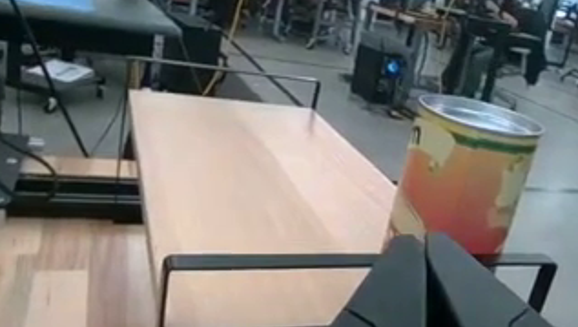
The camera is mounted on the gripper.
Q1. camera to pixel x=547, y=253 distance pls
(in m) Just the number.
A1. 2.904

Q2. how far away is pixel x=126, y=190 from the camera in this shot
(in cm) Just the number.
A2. 69.5

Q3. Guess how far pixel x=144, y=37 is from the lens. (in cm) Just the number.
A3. 106.5

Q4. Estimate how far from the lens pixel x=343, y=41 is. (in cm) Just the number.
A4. 536.3

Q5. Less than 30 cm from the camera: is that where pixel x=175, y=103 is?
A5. Nope.

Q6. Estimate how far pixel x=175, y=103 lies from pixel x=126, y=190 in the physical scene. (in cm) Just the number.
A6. 15.7

